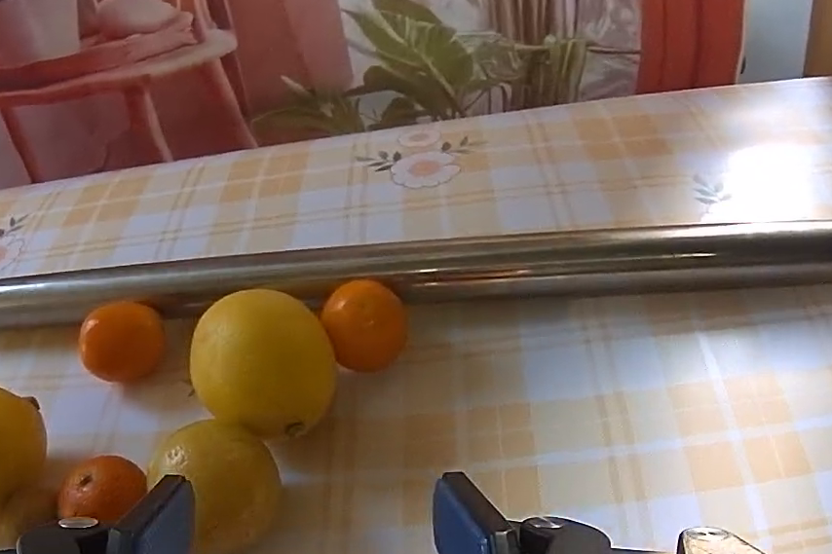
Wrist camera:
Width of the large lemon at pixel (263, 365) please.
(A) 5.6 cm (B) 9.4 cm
A

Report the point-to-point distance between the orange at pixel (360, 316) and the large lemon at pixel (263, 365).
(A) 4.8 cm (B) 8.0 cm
A

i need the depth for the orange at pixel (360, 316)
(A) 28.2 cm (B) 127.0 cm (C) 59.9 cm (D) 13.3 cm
A

